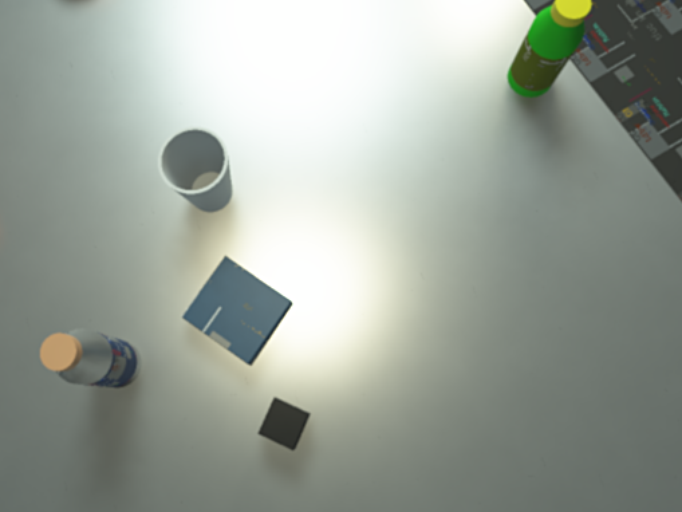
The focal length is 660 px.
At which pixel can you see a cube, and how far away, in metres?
(284, 424), 0.613 metres

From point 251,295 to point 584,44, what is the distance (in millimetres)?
1190

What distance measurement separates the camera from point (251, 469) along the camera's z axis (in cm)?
63.9

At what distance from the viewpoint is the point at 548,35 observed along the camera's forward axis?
0.628 meters

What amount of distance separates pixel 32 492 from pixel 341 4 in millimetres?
614

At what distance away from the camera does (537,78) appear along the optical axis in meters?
0.687

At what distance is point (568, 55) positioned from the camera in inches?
25.61

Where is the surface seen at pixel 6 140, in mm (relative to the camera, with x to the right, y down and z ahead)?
(-378, -131, 714)

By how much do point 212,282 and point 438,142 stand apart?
0.920 ft

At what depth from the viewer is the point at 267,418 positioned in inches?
24.18

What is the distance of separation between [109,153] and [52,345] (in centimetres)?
27.2

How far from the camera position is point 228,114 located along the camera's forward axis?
2.368 feet

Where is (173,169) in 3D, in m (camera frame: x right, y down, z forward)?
(-0.166, -0.085, 0.642)

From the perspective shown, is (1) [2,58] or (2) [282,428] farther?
(1) [2,58]

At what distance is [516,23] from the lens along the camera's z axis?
2.450ft

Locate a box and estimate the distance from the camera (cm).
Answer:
(237, 310), 64.6 cm

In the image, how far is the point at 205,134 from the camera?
0.624 meters

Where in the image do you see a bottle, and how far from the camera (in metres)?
(91, 358), 0.539 metres

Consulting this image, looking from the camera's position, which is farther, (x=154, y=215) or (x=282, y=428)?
(x=154, y=215)
